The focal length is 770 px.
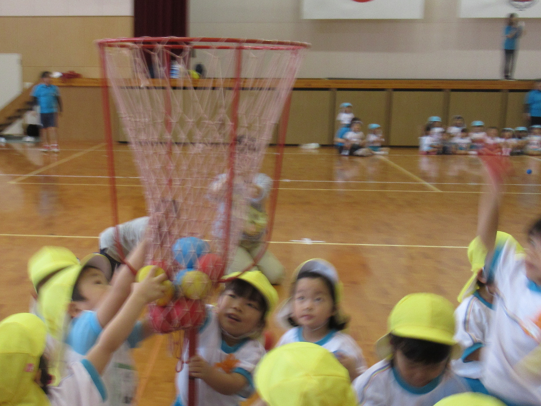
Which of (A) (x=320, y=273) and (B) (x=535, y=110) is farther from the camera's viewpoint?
(B) (x=535, y=110)

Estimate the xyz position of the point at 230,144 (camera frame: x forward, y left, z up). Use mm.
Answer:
(2283, 121, 170)

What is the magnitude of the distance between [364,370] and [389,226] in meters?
5.93

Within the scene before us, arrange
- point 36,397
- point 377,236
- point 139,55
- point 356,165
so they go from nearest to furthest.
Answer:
point 36,397 → point 139,55 → point 377,236 → point 356,165

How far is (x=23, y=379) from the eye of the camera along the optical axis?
1606 mm

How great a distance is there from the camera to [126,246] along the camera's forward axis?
362cm

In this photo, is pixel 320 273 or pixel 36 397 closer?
pixel 36 397

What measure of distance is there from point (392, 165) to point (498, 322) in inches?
488

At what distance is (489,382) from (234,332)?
807 mm

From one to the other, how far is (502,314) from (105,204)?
730 centimetres

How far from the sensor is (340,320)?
2645 mm

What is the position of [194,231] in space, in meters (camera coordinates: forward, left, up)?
(2.44, 0.24, -0.09)

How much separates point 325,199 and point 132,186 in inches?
114

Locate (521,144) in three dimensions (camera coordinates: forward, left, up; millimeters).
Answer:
(17308, -5187, 1197)

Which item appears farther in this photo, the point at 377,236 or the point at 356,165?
the point at 356,165

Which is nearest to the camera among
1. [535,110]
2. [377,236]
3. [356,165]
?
[377,236]

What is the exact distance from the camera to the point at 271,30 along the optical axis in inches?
766

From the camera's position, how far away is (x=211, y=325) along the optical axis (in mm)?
2584

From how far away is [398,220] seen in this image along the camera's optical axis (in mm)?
8998

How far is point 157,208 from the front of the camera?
239 cm

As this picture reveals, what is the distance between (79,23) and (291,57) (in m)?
16.3

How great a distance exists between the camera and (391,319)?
2424 mm

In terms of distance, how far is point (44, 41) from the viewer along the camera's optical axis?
17663 millimetres
